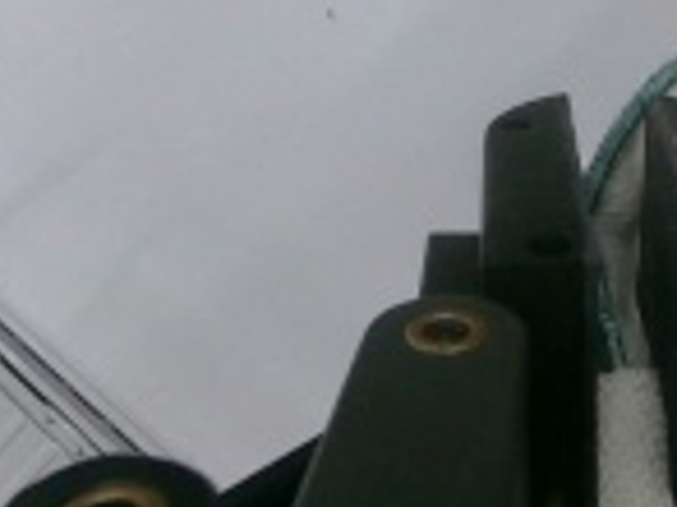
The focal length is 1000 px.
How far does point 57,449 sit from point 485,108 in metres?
0.122

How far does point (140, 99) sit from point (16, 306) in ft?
0.186

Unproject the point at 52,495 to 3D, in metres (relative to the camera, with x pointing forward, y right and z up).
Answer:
(0.068, -0.017, -0.015)

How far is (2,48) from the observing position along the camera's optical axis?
10.64 inches

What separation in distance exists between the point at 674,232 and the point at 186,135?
7.00 inches

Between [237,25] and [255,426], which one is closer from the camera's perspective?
[255,426]

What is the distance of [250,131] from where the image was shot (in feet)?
0.820

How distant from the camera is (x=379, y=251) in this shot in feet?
0.767

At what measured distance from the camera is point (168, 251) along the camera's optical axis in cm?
24.3

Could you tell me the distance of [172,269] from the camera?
0.793 feet

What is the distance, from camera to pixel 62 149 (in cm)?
25.7

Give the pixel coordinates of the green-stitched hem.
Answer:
[614,145]

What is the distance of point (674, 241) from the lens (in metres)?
0.090

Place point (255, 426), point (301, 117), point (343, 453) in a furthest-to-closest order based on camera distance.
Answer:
1. point (301, 117)
2. point (255, 426)
3. point (343, 453)

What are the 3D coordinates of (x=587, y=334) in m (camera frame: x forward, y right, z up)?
(0.084, 0.021, -0.007)

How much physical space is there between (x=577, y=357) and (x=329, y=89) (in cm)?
17.4

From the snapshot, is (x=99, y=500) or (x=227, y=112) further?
(x=227, y=112)

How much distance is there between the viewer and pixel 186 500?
66 mm
